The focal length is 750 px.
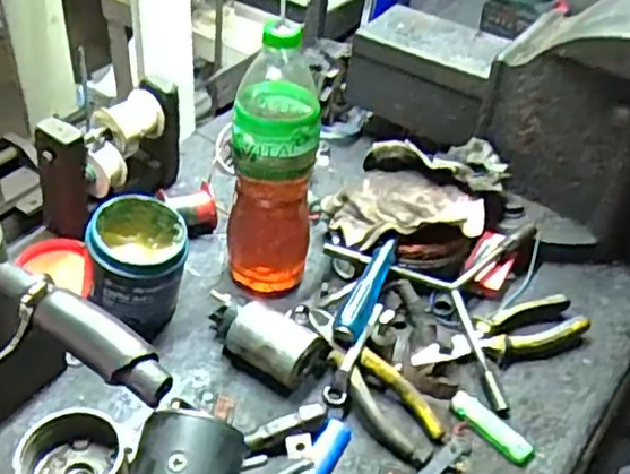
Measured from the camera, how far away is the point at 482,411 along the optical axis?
2.188 feet

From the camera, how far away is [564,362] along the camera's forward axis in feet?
2.37

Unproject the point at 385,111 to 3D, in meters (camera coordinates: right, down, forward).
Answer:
(0.084, -0.151, 0.917)

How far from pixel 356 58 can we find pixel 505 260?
0.28 m

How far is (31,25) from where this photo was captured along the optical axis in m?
1.05

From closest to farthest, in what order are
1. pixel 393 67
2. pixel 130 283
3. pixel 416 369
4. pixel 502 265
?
pixel 130 283
pixel 416 369
pixel 502 265
pixel 393 67

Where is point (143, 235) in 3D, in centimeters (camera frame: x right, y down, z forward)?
(-16.0, -0.1, 68.5)

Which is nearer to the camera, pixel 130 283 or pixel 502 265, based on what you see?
pixel 130 283

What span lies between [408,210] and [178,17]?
471mm

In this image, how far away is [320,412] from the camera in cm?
63.4

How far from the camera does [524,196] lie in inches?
32.78

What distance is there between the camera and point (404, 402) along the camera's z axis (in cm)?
67.0

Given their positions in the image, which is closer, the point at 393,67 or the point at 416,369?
the point at 416,369

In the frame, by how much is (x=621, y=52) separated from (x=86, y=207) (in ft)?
1.72

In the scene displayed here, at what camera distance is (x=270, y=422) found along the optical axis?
61.7 centimetres

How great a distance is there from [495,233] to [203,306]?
32.1cm

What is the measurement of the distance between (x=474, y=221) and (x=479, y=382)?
161mm

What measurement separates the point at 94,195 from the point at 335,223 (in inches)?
9.69

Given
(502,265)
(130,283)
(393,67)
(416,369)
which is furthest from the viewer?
(393,67)

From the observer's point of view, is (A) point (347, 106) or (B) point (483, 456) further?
(A) point (347, 106)

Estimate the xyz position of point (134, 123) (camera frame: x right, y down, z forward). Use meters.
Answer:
(-0.184, -0.115, 0.752)

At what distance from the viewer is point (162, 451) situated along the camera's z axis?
0.52m

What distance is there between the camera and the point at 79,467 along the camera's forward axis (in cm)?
57.6
